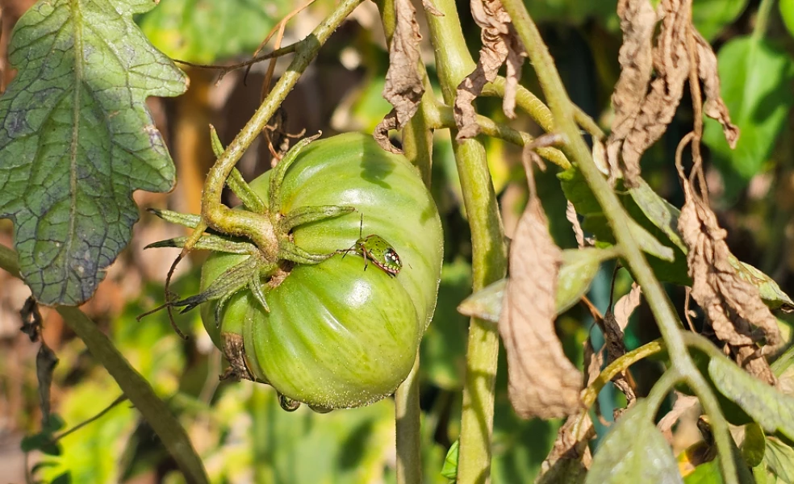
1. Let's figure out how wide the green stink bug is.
Approximately 0.4 in.
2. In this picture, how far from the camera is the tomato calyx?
Approximately 13.3 in.
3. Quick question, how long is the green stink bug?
Approximately 0.5 in.
